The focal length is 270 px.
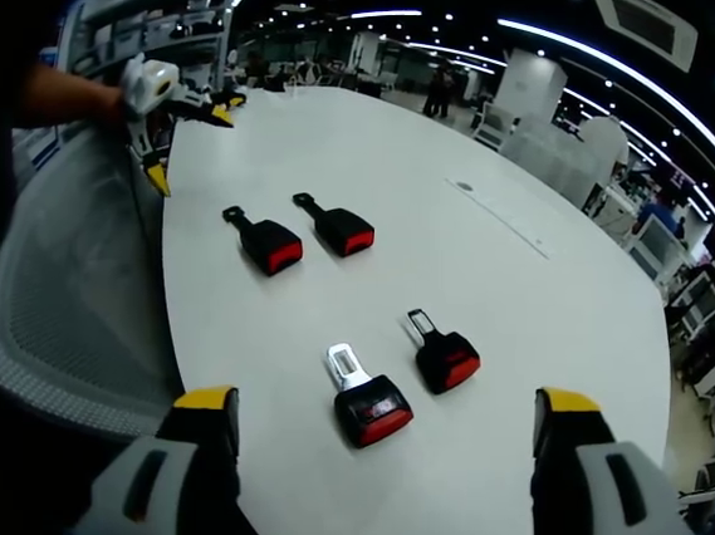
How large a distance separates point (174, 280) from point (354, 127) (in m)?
0.74

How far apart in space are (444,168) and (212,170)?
0.55 metres

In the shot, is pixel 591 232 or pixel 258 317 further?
pixel 591 232

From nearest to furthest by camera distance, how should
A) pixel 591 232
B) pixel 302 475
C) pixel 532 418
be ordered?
pixel 302 475 → pixel 532 418 → pixel 591 232

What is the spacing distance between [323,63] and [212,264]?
5.95 meters

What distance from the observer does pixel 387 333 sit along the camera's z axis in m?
0.26

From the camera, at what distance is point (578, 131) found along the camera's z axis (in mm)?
3434

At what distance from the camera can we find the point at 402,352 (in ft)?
0.80

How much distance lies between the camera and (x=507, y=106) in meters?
4.21

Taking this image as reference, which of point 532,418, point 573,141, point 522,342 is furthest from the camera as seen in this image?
point 573,141

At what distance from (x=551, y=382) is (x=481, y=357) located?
4.17 inches

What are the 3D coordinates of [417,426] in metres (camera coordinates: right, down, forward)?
(0.049, 0.133, 0.190)

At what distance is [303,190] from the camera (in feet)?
1.40

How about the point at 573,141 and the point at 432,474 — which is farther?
the point at 573,141

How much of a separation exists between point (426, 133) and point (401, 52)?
5.89 metres

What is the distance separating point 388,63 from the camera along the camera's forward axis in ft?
16.13

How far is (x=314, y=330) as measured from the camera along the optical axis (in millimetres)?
243

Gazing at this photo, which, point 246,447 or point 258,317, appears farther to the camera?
point 258,317

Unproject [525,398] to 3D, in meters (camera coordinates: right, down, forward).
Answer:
(0.177, 0.139, 0.216)

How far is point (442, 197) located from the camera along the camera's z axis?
50.1cm

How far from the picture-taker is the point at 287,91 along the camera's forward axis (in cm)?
128.4

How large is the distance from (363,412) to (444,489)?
0.324 ft

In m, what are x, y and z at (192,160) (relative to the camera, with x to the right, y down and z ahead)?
(-0.365, -0.238, 0.471)
